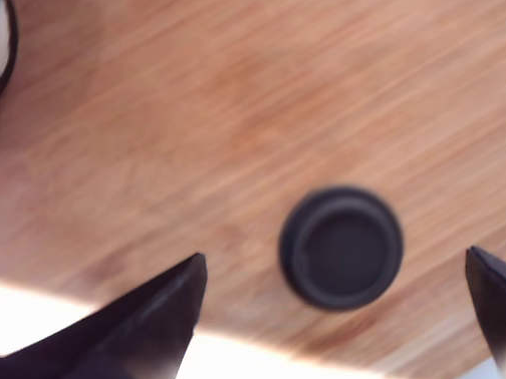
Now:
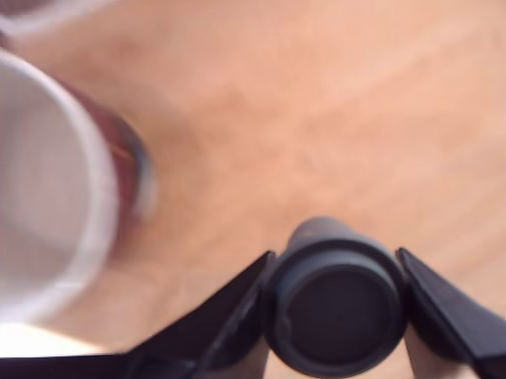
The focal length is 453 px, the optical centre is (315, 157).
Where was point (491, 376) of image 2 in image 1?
on the gripper
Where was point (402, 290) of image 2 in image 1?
on the gripper
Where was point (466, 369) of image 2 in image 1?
on the gripper
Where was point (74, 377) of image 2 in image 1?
on the gripper
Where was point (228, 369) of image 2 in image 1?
on the gripper
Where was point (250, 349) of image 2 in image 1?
on the gripper
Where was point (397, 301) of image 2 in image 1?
on the gripper
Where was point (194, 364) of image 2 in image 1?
on the gripper
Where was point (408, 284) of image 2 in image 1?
on the gripper
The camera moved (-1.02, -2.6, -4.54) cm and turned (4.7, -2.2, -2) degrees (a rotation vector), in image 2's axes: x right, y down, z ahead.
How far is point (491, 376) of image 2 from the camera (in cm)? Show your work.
In image 1: it moves with the camera, so can't triangulate
Depth by eye: about 7.0 cm
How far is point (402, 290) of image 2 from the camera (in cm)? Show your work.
In image 1: it moves with the camera, so can't triangulate
Depth by eye: about 10.3 cm
